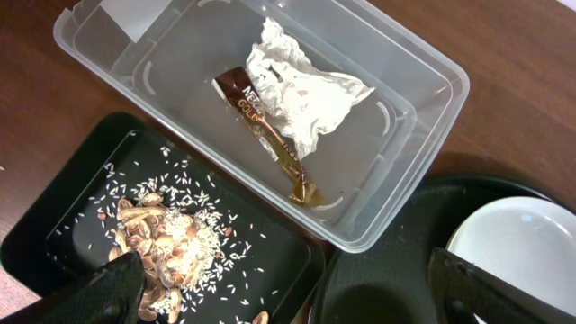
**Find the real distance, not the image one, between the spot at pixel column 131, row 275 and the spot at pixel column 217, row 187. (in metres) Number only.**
0.239

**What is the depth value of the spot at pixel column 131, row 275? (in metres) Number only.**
0.088

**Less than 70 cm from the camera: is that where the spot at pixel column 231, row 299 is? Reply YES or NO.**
YES

